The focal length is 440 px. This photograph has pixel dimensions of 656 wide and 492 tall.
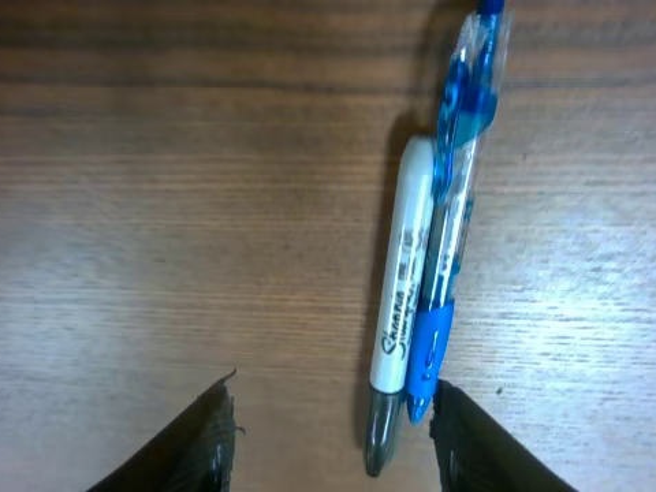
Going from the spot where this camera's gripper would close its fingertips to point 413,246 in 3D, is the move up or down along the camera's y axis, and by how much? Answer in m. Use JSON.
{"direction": "up", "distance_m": 0.034}

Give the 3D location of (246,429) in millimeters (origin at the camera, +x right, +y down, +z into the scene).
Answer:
(-35, 78, 189)

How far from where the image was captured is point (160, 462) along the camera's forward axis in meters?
0.06

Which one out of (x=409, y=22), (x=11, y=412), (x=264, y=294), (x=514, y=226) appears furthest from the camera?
(x=11, y=412)

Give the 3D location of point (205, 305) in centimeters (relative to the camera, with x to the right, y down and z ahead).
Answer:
(-4.4, 2.1, 16.1)

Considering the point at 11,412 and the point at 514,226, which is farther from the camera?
the point at 11,412

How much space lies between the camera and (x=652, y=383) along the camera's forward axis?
0.15 metres

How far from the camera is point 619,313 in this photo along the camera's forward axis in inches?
5.66

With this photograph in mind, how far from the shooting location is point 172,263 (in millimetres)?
154

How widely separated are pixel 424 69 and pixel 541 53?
3.0 centimetres

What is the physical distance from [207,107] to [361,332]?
0.09m

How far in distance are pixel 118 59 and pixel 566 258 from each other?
14.6 cm

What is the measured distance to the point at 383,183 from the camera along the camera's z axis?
133 mm

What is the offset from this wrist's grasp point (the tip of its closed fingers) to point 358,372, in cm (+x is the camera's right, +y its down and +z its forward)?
(1.0, 1.3, 7.2)

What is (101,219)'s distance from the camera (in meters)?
0.15

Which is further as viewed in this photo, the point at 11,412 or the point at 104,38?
the point at 11,412

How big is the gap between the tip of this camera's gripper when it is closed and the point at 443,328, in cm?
5.9

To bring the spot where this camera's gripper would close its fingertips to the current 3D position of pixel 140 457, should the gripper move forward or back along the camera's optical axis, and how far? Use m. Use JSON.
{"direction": "back", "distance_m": 0.031}

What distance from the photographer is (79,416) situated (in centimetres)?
19.7

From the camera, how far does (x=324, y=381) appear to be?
0.17 metres

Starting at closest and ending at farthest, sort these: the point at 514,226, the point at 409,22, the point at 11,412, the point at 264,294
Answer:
1. the point at 409,22
2. the point at 514,226
3. the point at 264,294
4. the point at 11,412

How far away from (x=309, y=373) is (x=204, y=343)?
42 millimetres

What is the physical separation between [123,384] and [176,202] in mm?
90

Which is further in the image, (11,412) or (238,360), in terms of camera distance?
(11,412)

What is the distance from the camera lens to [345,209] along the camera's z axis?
0.453ft

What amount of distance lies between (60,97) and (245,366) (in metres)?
0.11

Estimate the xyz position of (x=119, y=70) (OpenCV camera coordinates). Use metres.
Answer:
(-0.059, -0.050, 0.126)
